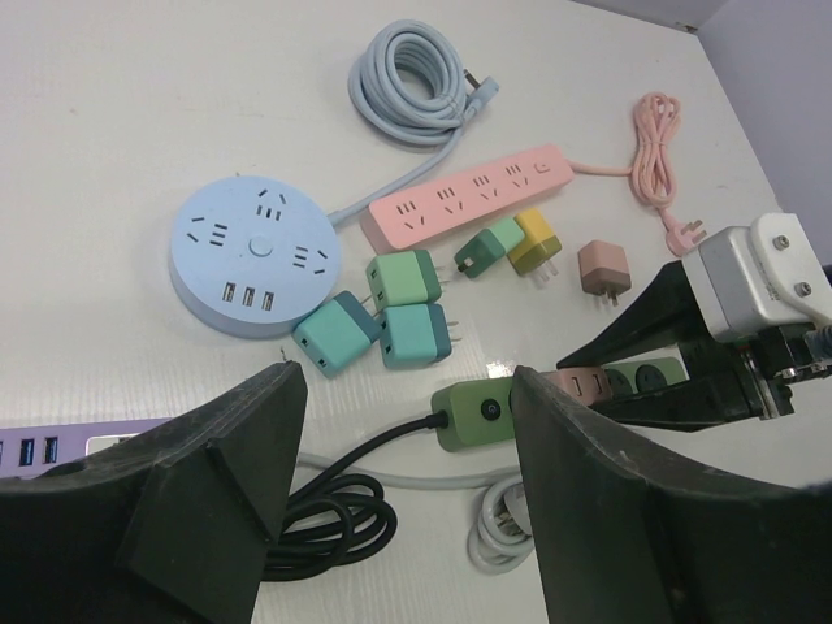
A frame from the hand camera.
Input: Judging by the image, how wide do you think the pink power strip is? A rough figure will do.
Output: approximately 4 cm
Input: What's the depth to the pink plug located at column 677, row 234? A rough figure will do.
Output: approximately 56 cm
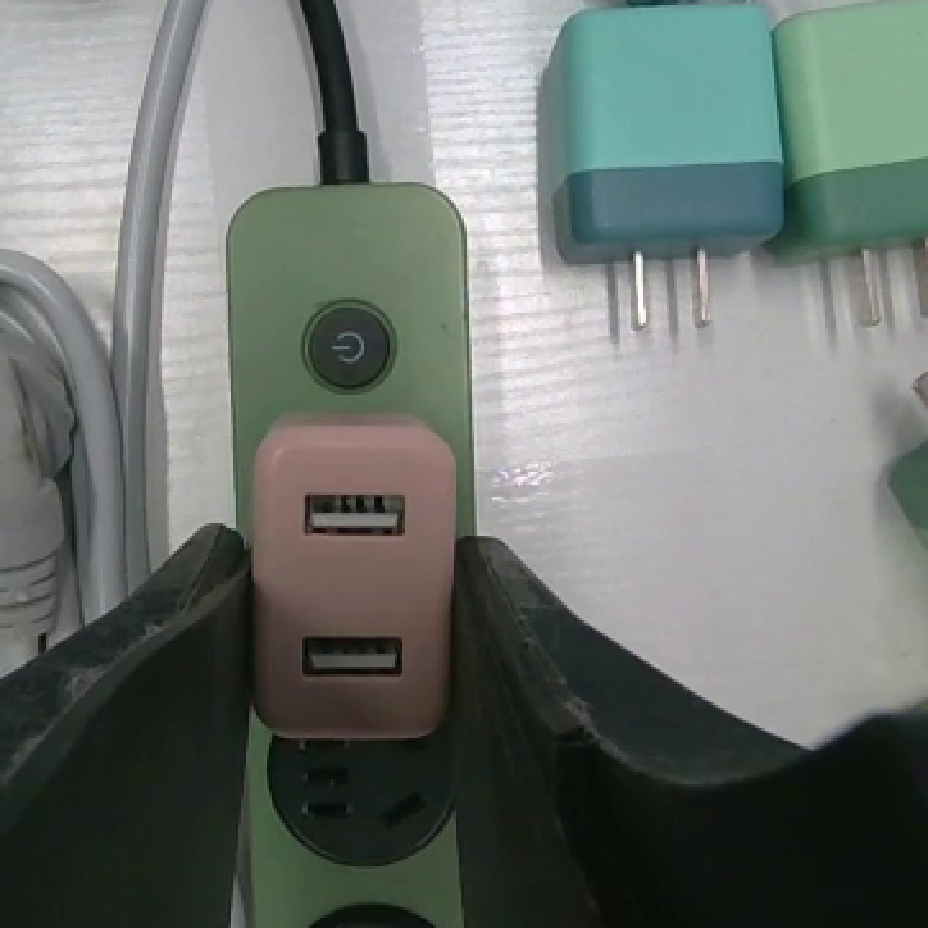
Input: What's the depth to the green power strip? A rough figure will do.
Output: approximately 19 cm
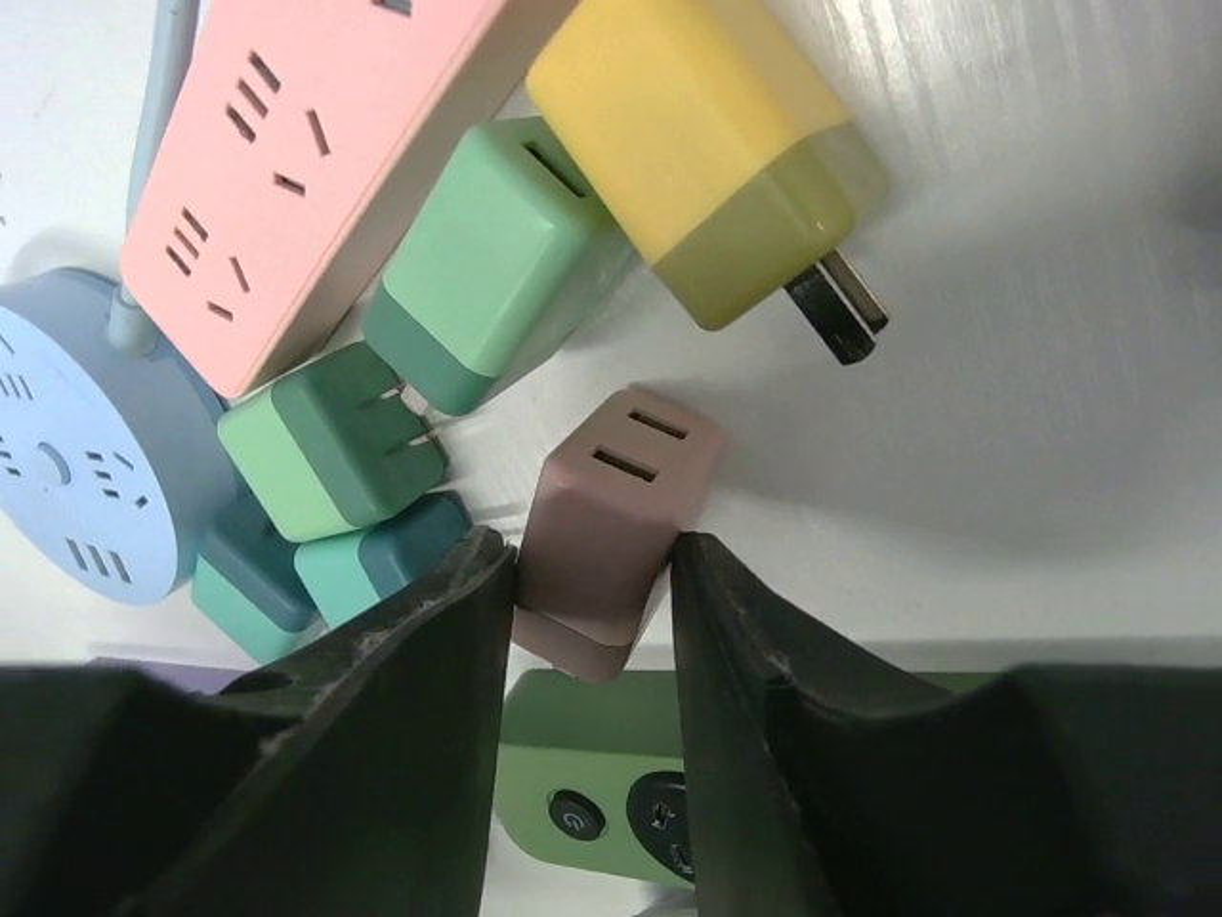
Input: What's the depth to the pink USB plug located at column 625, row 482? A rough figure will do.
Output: approximately 13 cm
